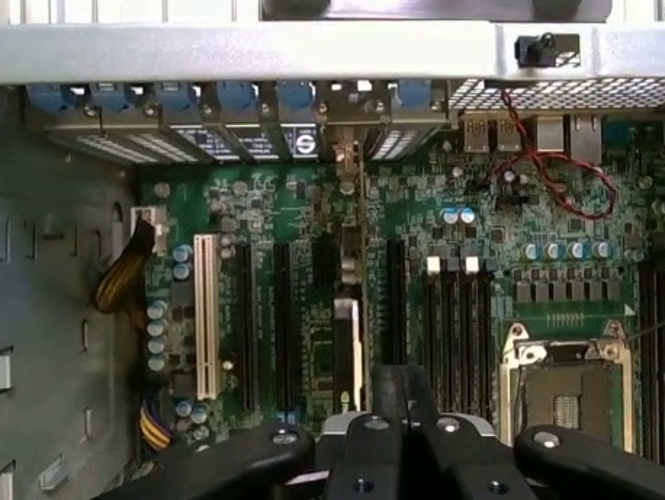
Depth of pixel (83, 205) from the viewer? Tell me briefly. Depth: 256 mm.
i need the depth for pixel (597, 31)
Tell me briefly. About 163 mm from the camera.
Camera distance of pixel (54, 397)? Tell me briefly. 228 mm.
